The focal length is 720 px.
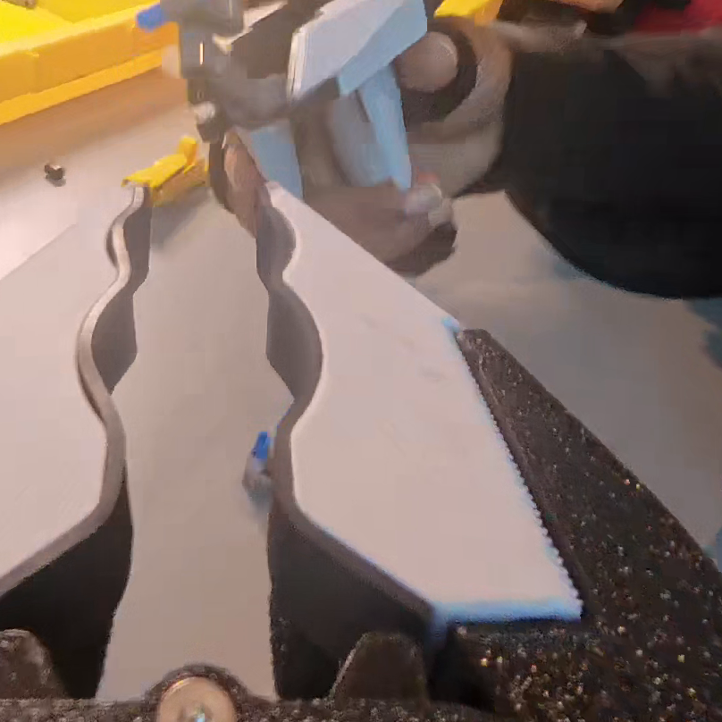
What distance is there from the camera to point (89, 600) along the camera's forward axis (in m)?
0.072

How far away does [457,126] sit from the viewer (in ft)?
0.998

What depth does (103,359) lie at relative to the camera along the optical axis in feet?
0.305

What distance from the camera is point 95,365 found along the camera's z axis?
8.7 centimetres

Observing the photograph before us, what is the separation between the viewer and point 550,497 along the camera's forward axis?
0.082 meters

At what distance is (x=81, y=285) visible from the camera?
98 mm

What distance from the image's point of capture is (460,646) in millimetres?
69

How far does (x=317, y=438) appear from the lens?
3.27 inches

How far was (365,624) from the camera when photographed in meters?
0.075
